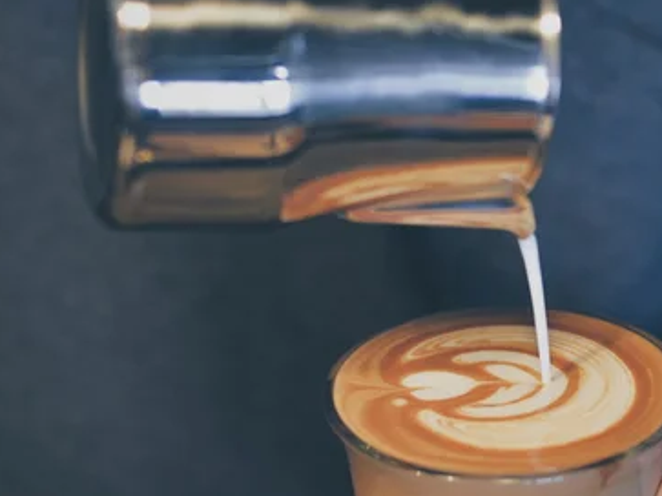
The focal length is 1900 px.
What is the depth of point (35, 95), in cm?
56.7
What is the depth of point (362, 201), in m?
0.429
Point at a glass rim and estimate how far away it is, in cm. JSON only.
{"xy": [511, 476], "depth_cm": 43.9}
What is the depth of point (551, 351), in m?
0.510
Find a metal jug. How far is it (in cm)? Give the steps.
Location: (312, 66)
Edges: (82, 44), (557, 88)
Size in pixels = sqrt((557 - 82)^2 + (88 - 44)^2) = 477 px
Real size: about 10.1 cm
Depth = focal length * real size / size in pixels = 1900 * 10.1 / 477 = 40.2 cm
